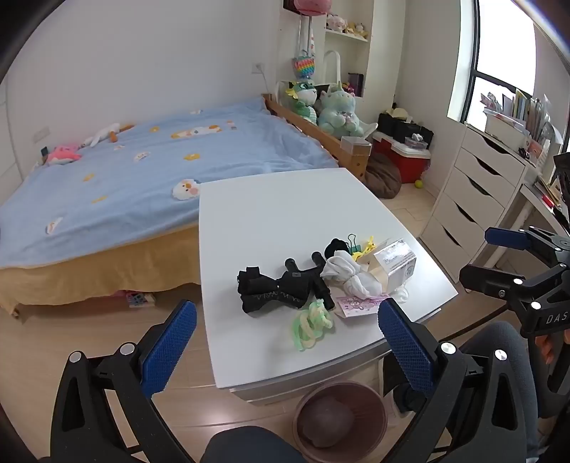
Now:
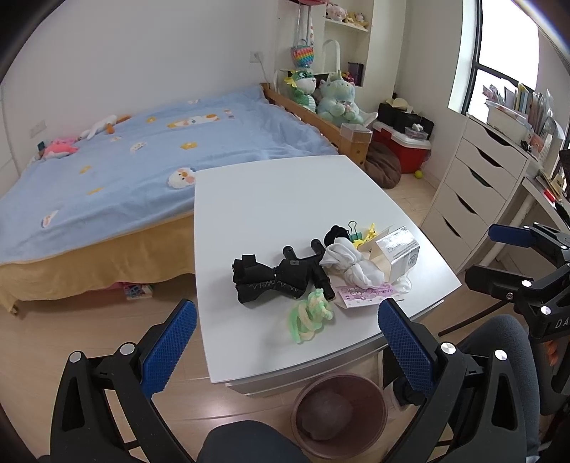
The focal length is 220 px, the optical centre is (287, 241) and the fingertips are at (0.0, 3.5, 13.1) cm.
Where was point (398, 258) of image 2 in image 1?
[395, 270]
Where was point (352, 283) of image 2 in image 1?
[351, 294]
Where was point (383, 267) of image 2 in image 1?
[380, 278]
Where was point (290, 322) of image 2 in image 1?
[293, 331]
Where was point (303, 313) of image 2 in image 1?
[304, 322]
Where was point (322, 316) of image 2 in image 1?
[323, 325]
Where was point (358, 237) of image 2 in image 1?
[358, 250]
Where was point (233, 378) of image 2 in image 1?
[237, 383]
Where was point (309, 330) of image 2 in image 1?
[310, 338]
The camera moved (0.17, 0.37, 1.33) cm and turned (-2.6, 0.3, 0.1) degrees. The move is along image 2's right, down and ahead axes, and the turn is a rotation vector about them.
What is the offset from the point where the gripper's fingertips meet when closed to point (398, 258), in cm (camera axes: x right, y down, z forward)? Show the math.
Same point in image 1: (395, 270)
Lens distortion: small
Without the rotation = (395, 270) rotated by (2.6, -0.3, -0.1) degrees = (393, 260)
Disparity in x = 393 - 398 = -5 px, too small to triangulate
Depth ≈ 22.2 cm
Right of the camera ≈ 12.3 cm
Down from the camera ≈ 1.9 cm
Offset = (right, down, depth) - fingertips = (12.3, 1.9, 22.2) - (0.0, 3.5, 13.1) = (12.3, -1.6, 9.1) cm
Between the fingers? no
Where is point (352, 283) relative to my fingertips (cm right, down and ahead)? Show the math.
Same point in image 1: (351, 294)
Lens distortion: small
Without the rotation = (351, 294) rotated by (2.6, -0.3, -0.1) degrees = (349, 283)
Disparity in x = 349 - 352 = -3 px, too small to triangulate
Depth ≈ 21.9 cm
Right of the camera ≈ 6.8 cm
Down from the camera ≈ 4.3 cm
Offset = (right, down, depth) - fingertips = (6.8, 4.3, 21.9) - (0.0, 3.5, 13.1) = (6.8, 0.8, 8.8) cm
Between the fingers? no
